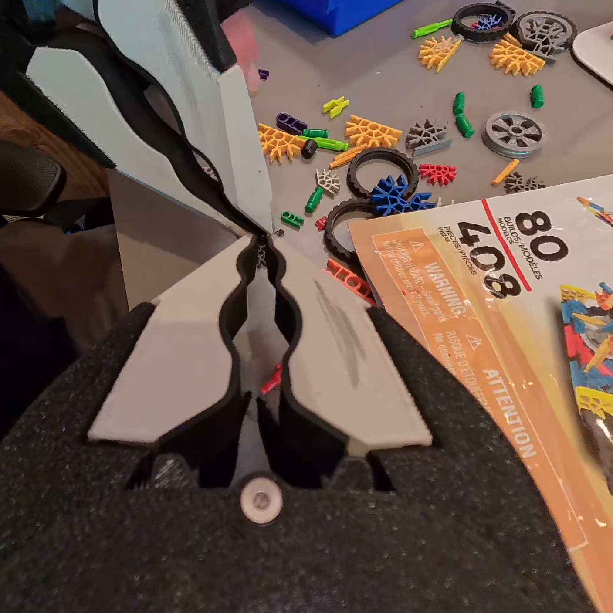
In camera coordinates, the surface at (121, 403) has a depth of 6.7 centimeters.
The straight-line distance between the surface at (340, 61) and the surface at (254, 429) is 28.4 centimeters.
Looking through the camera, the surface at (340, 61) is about 27.4 centimeters away.
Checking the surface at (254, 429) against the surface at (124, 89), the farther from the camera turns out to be the surface at (254, 429).
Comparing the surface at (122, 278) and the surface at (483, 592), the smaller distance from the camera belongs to the surface at (483, 592).
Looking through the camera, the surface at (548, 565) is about 5.7 centimeters away.
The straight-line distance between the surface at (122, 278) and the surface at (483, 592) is 32.1 centimeters.
